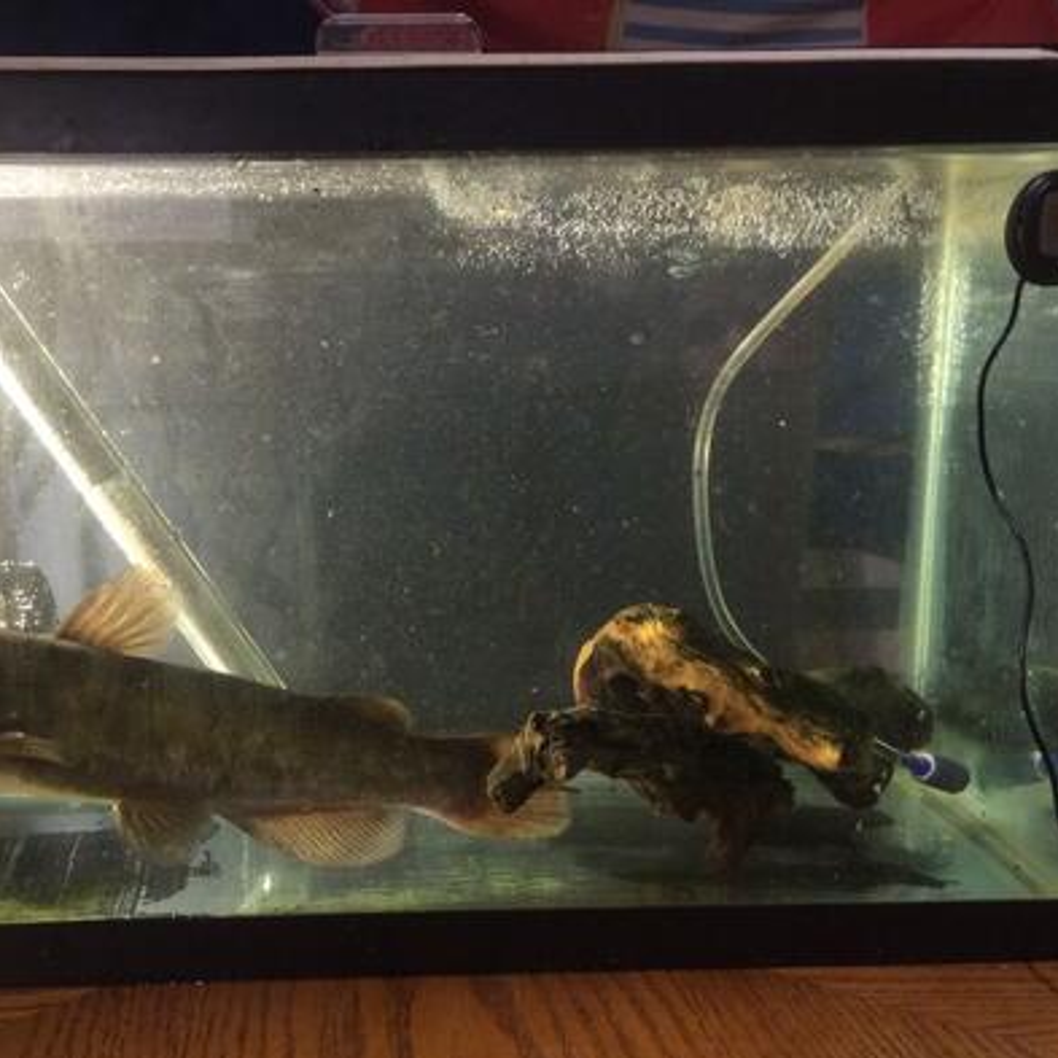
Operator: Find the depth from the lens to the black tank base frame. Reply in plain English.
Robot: The camera is 0.737 meters from the black tank base frame.
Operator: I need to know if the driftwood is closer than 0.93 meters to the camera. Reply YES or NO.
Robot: YES
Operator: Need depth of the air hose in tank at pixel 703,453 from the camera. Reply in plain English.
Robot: About 0.755 meters from the camera.
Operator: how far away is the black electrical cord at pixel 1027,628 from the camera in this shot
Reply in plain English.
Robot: The camera is 0.760 meters from the black electrical cord at pixel 1027,628.
